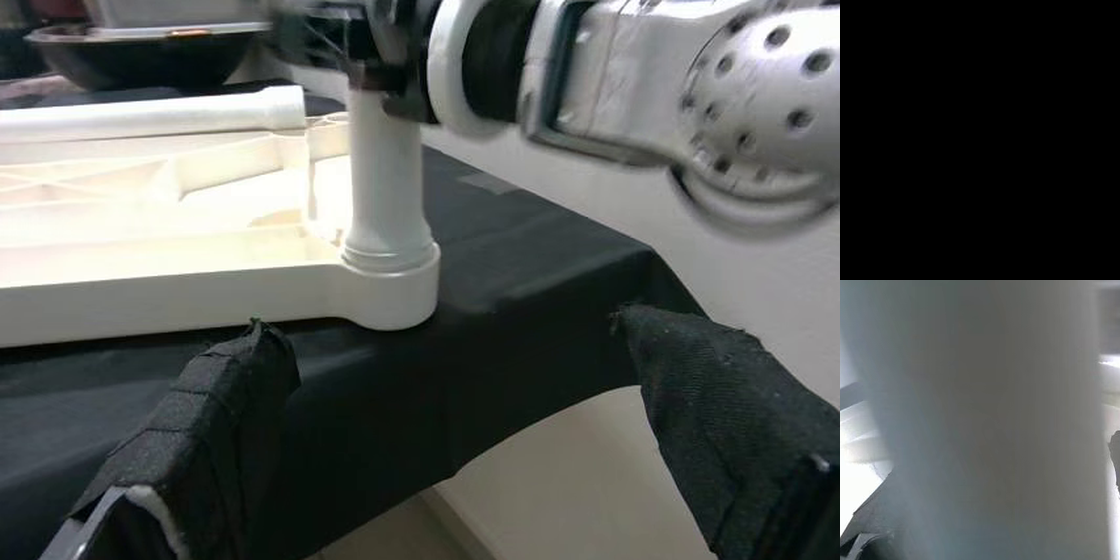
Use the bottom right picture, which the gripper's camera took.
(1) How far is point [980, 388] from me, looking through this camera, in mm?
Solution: 58 millimetres
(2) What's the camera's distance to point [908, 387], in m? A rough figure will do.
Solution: 0.06 metres
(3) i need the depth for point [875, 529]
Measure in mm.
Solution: 69 millimetres
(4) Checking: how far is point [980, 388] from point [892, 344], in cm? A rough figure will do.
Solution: 2 centimetres
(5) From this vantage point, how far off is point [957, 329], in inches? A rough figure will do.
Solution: 2 inches
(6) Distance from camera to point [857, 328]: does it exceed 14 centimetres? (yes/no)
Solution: no
